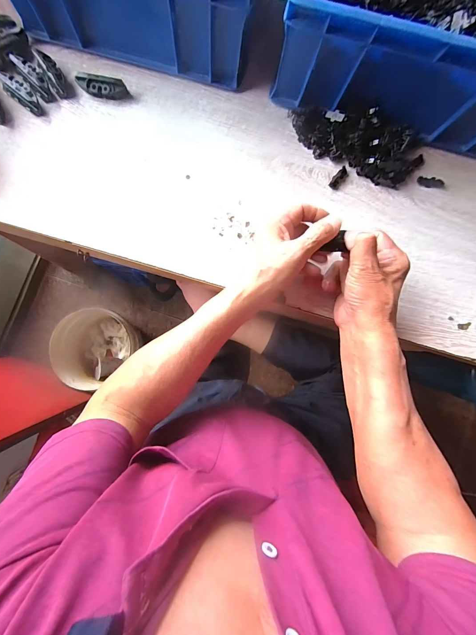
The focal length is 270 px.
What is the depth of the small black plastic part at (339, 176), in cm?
38.3
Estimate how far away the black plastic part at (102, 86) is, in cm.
38.1
